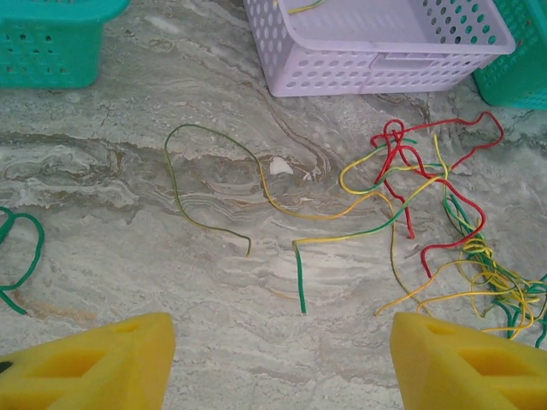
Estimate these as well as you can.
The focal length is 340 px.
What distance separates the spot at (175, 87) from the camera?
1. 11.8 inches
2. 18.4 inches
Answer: 1
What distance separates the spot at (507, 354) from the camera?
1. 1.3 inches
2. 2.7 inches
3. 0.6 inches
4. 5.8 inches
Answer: 2
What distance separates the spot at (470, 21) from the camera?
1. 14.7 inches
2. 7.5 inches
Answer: 1
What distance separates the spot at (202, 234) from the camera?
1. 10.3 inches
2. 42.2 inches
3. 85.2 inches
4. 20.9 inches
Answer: 1
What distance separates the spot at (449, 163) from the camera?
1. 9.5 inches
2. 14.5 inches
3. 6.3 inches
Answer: 2
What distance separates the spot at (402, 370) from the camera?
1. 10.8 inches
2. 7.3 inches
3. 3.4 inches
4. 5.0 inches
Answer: 3
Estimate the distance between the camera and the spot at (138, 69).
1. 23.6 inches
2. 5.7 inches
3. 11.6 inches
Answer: 3
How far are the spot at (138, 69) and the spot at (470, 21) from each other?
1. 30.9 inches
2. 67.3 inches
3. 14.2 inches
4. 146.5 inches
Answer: 3
